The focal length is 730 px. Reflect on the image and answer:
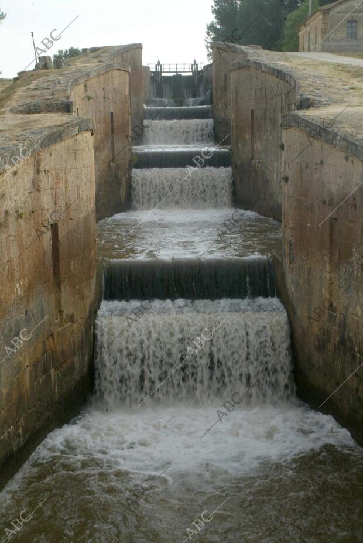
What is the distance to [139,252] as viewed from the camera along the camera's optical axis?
12.8 metres

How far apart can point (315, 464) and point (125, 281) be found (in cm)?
421

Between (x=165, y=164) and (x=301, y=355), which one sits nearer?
(x=301, y=355)

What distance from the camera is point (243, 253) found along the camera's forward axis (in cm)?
1253

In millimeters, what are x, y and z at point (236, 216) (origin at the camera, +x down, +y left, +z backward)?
(-1258, -1265, -16719)

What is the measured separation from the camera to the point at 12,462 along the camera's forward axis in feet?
27.7

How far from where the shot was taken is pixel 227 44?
73.5ft

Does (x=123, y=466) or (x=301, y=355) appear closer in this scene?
(x=123, y=466)

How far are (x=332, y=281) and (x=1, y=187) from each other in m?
4.41

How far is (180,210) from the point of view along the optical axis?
17.2m

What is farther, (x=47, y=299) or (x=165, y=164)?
(x=165, y=164)

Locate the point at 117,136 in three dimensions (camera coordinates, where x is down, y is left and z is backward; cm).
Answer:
(-322, 153, -1741)

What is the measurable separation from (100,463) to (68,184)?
3.89m

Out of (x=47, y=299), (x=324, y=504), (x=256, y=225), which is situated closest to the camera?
(x=324, y=504)

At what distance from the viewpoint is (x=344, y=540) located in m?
7.34

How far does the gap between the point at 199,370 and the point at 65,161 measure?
3.56 metres

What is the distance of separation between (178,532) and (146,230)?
27.7 ft

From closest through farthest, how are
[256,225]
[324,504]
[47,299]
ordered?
[324,504]
[47,299]
[256,225]

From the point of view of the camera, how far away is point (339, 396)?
9617 millimetres

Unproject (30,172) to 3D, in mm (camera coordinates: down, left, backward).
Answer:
(-1229, 1873, -9086)

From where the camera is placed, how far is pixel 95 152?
16266 millimetres

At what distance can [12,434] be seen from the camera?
8430 millimetres

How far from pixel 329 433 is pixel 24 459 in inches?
153
